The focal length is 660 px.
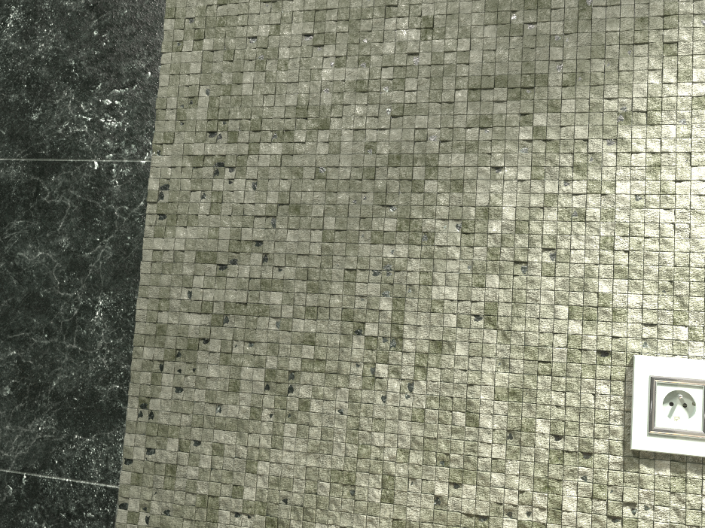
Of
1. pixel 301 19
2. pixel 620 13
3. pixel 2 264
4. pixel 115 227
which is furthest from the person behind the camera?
pixel 2 264

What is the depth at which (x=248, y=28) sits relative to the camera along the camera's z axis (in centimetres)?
115

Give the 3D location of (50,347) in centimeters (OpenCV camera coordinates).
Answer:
(-52, 15, 123)

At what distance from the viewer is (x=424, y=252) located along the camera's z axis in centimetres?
100

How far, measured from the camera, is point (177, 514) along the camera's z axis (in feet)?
3.65

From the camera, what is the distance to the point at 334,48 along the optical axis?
1085mm

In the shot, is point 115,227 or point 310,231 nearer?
point 310,231

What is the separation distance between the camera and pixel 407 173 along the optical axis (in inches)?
40.1

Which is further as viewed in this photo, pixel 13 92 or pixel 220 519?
pixel 13 92

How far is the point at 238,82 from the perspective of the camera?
114 centimetres

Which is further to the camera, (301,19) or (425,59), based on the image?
(301,19)

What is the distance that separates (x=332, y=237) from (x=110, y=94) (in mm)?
507

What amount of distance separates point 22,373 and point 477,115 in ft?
2.97

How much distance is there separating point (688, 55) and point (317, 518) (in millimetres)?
881

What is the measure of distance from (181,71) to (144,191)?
0.72 feet

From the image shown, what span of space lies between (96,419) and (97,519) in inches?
6.4

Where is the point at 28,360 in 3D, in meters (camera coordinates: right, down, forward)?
(-0.56, 0.17, 1.24)

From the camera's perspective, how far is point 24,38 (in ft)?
4.32

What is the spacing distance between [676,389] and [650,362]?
5 cm

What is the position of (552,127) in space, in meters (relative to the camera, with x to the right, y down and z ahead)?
(0.30, -0.20, 0.95)

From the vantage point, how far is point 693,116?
2.87 ft

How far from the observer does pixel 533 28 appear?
0.97 meters

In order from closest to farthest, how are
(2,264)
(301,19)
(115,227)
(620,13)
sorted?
(620,13) → (301,19) → (115,227) → (2,264)
